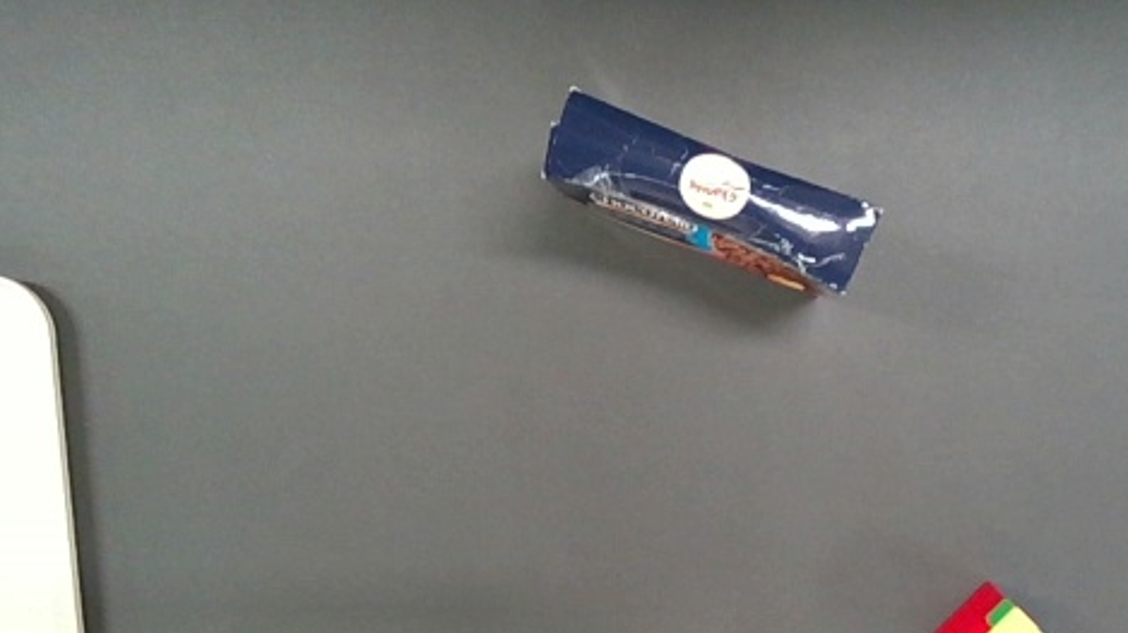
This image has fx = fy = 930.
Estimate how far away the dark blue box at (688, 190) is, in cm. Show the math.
Real size ~ 15.4 cm
Opposite edges: (548, 137), (860, 257)
Apparent size = sqrt((860 - 548)**2 + (257 - 137)**2) = 334 px
Depth = focal length * real size / apparent size = 930 * 15.4 / 334 = 42.9 cm
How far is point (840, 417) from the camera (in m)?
0.570
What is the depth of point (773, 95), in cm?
54.2
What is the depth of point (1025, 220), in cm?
55.3
